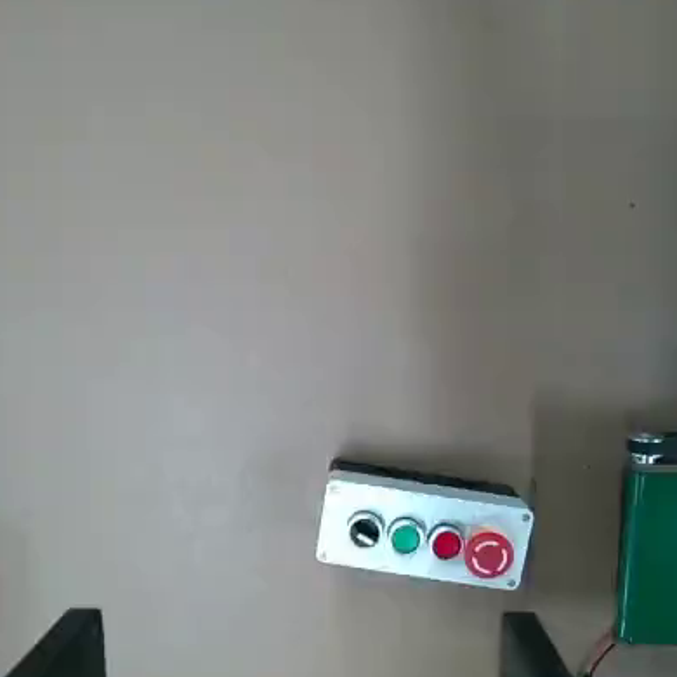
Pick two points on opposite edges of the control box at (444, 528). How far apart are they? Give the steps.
Real size ≈ 16.8 cm
Edge pixels: (324, 510), (528, 541)
Apparent size = √((528 − 324)² + (541 − 510)²) = 206 px
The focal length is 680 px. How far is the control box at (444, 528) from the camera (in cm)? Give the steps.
Depth = focal length × real size / apparent size = 680 × 16.8 / 206 = 55.5 cm
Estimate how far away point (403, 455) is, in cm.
60.6
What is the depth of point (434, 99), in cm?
55.4
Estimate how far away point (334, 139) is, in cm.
56.0
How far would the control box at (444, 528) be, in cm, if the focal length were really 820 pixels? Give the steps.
Depth = focal length × real size / apparent size = 820 × 16.8 / 206 = 66.9 cm
